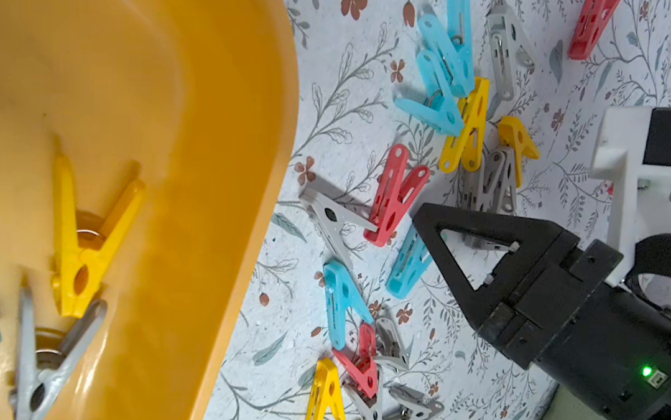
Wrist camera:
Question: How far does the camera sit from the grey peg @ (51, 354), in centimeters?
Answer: 15.0 centimeters

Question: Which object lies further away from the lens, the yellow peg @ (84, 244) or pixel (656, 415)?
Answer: pixel (656, 415)

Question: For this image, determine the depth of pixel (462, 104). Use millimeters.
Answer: 286 millimeters

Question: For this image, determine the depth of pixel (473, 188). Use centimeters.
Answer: 31.1 centimeters

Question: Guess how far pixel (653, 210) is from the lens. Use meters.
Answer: 0.225 meters

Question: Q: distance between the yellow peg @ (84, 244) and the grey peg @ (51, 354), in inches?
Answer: 1.7 inches

